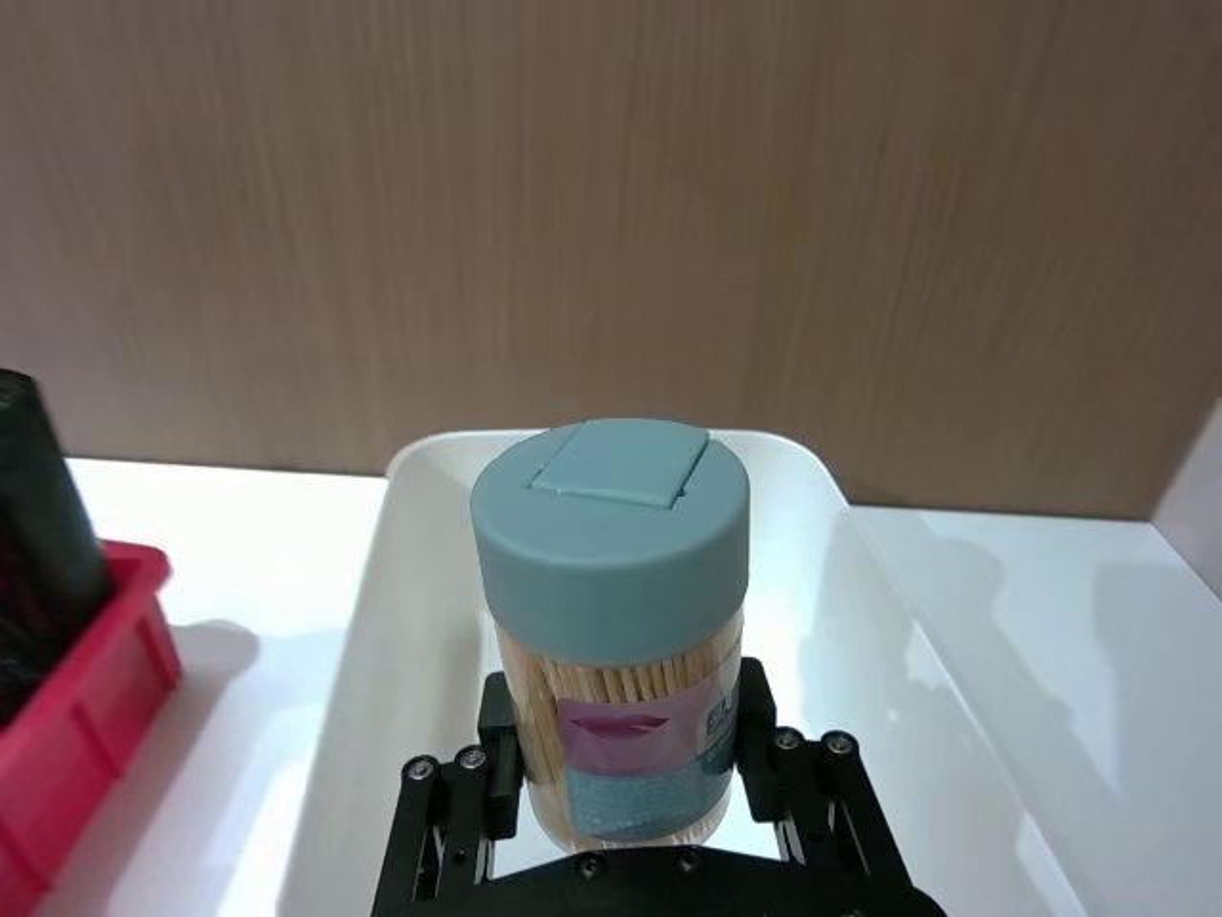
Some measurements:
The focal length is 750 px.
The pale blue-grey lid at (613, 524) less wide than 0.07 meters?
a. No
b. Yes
b.

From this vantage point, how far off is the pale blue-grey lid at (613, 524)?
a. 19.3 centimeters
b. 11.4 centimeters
b.

